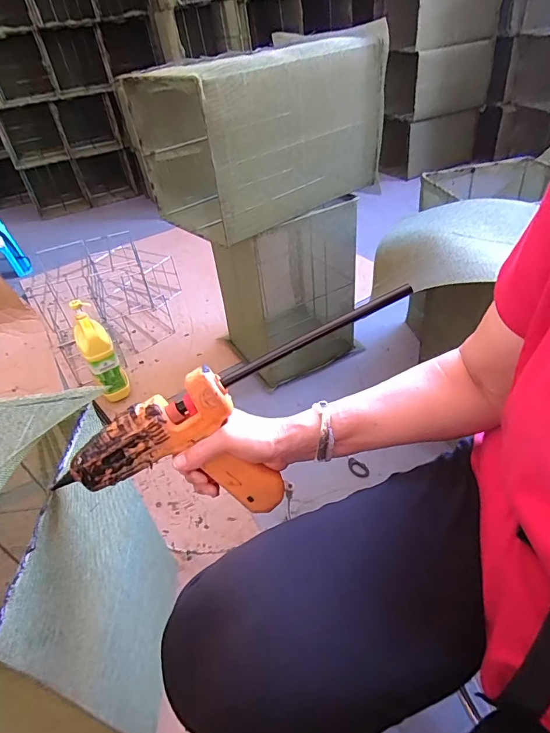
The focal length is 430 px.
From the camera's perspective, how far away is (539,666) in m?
0.282

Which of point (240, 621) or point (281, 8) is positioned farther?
point (281, 8)

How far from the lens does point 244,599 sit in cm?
29.9

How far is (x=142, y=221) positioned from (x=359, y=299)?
1255mm

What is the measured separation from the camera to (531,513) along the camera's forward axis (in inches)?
10.60

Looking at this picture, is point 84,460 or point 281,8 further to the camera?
point 281,8

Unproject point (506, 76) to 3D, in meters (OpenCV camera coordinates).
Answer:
(1.080, -1.358, 1.998)

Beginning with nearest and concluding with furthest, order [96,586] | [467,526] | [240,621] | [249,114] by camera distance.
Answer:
[240,621] → [467,526] → [96,586] → [249,114]

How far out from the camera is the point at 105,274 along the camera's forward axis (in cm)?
144.1

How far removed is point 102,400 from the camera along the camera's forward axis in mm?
1091

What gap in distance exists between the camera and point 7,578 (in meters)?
0.794

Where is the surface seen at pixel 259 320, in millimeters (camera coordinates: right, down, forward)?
(-44, -133, 1227)

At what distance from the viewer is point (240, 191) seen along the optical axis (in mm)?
761

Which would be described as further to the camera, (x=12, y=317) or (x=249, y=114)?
(x=12, y=317)

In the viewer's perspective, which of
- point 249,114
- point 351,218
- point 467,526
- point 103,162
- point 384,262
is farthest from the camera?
point 103,162

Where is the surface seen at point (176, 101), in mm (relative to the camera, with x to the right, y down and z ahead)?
(-199, -534, 862)

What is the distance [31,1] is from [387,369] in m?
2.152

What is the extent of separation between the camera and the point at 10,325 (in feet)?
4.685

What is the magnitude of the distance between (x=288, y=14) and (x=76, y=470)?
7.840ft

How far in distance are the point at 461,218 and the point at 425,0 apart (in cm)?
155.3

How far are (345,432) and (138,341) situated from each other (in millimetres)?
1028

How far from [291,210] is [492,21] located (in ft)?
6.056

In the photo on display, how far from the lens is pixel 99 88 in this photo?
219.2 centimetres
